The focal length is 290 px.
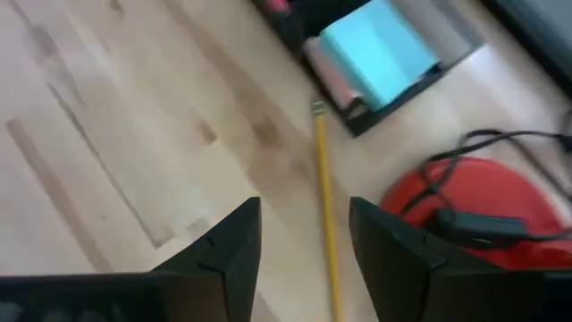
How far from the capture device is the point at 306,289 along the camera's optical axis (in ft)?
0.727

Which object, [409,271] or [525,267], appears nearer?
[409,271]

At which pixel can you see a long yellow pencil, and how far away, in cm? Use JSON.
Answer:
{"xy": [325, 210], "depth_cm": 23.2}

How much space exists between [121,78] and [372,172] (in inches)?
8.85

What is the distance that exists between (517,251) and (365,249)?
0.535ft

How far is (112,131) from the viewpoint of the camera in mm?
234

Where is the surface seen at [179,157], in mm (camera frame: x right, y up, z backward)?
(-86, 1, -234)

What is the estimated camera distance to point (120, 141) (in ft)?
0.766

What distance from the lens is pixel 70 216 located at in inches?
8.69

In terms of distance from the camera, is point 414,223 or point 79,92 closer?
point 414,223

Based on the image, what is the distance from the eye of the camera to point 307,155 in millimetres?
241

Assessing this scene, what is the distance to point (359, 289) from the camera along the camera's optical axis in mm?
224

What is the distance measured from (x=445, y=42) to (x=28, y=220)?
37.5 centimetres

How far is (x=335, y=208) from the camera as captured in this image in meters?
0.234

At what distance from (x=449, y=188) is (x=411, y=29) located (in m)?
0.144

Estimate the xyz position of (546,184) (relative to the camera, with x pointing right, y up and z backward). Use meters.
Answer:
(0.219, -0.022, -0.241)

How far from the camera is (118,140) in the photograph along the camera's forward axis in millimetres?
233

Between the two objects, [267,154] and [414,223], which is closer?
[414,223]
